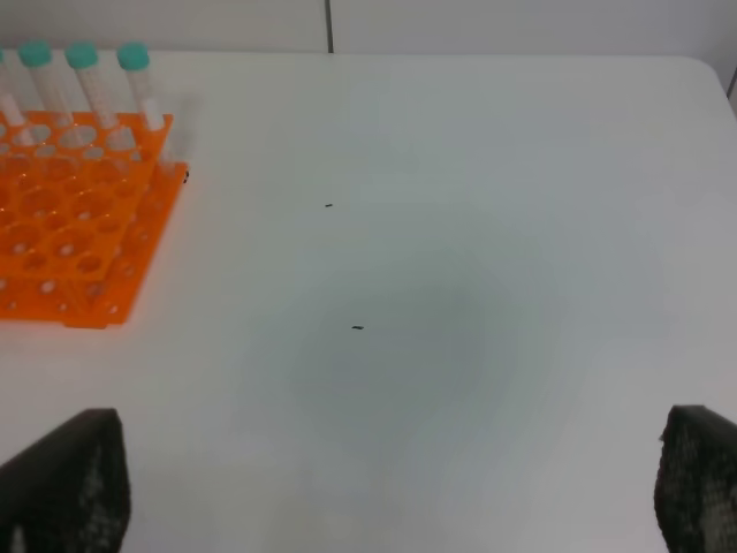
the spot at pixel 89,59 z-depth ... 492 millimetres
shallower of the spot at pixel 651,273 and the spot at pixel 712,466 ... the spot at pixel 712,466
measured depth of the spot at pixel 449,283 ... 491 millimetres
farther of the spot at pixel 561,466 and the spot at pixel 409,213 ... the spot at pixel 409,213
